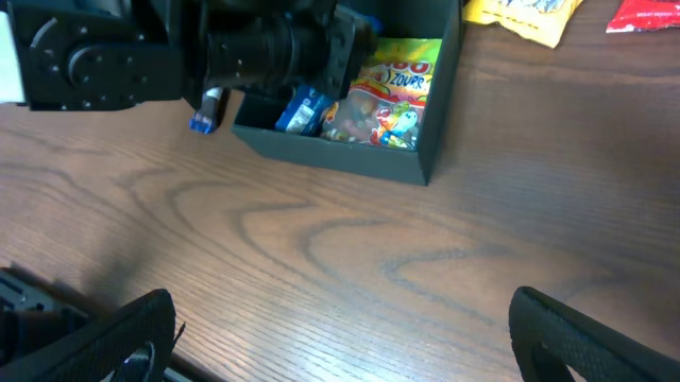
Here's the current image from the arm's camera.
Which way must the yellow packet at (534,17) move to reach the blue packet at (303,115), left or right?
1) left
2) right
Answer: 1
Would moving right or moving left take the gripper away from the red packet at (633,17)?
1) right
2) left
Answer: 2
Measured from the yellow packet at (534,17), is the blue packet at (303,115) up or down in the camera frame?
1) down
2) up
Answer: 1
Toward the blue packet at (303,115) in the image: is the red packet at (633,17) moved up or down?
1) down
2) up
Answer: 1
